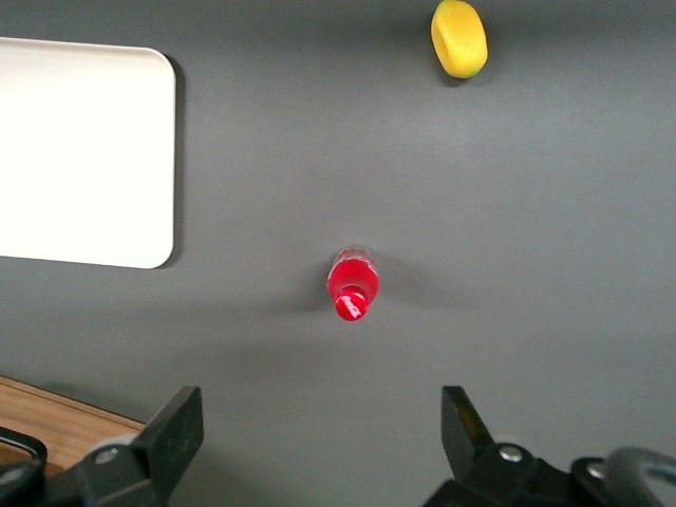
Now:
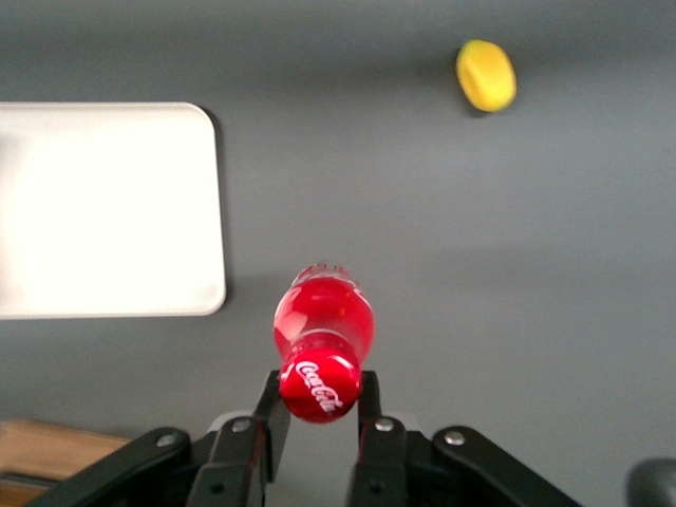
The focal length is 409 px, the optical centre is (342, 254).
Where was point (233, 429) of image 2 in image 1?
on the gripper
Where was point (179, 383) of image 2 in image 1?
[119, 342]
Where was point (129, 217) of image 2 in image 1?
[84, 161]
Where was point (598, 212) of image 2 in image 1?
[580, 199]
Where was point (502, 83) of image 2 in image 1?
[473, 47]
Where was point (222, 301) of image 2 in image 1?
[169, 258]
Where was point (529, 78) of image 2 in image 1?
[506, 46]
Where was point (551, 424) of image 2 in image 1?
[518, 434]
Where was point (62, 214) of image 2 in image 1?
[19, 153]
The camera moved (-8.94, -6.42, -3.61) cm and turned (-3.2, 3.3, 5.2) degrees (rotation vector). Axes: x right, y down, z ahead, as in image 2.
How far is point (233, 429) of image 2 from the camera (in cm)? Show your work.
Same point in image 1: it moves with the camera, so can't triangulate
Estimated depth ≈ 10.9 cm
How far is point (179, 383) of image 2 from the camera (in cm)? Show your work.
Same point in image 1: (119, 342)
Lens distortion: small
Corrected for the turn = (119, 342) rotated by (3.2, -3.3, -5.2) degrees = (99, 342)
Disparity in x = 99 − 179 = -80 px
Pixels from centre = 99 − 342 = -243 px
Depth = (focal length × move right − pixels from centre × move ahead) ÷ disparity = (409 × (-8.94) − (-243) × (-3.61)) ÷ (-80) = (-3656.46 − 877.23) ÷ (-80) = -4533.69 ÷ (-80) = 56.7 cm
